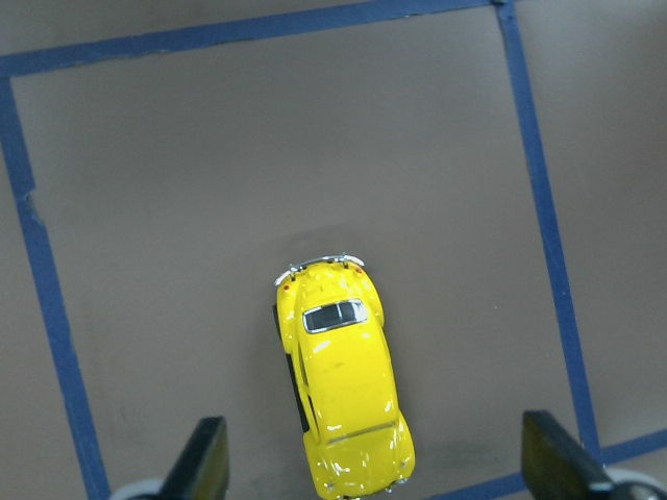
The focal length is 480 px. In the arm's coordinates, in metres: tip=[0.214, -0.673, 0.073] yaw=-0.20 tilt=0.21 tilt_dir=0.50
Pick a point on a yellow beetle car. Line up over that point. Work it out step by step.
Yellow beetle car: pixel (327, 309)
Going straight down, the gripper lands at: (349, 393)
Error right in the picture ≈ -0.007 m
Error up in the picture ≈ 0.034 m
Picture right, in the arm's axes = (cos(yaw), sin(yaw)) = (cos(-0.20), sin(-0.20)) = (0.980, -0.199)
Picture up, in the arm's axes = (-sin(yaw), cos(yaw)) = (0.199, 0.980)
Move = error right * picture right + error up * picture up = -0.007 * (0.980, -0.199) + 0.034 * (0.199, 0.980) = (0.000, 0.035) m
Target = tip + move = (0.214, -0.673) + (0.000, 0.035) = (0.214, -0.638) m
Distance to move = sqrt(0.000^2 + 0.035^2) = 0.035 m
Lined up already (within 0.02 m)? 0.035 >= 0.02, so no
